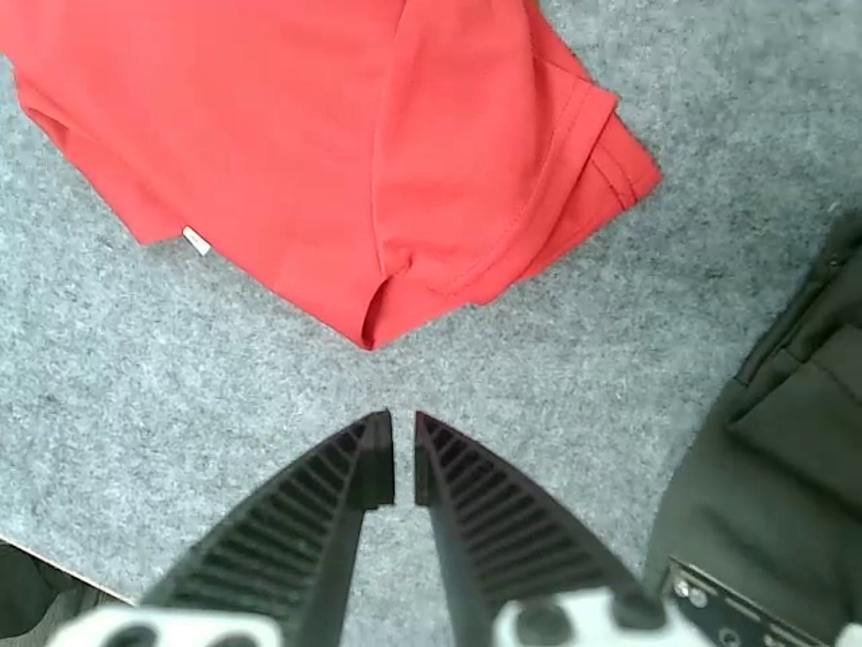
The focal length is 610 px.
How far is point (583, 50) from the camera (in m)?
0.242
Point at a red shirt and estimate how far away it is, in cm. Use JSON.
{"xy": [352, 150], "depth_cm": 21.6}
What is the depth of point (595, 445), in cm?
25.4
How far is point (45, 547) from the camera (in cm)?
29.5
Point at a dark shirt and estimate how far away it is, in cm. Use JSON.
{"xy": [795, 460], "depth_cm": 24.2}
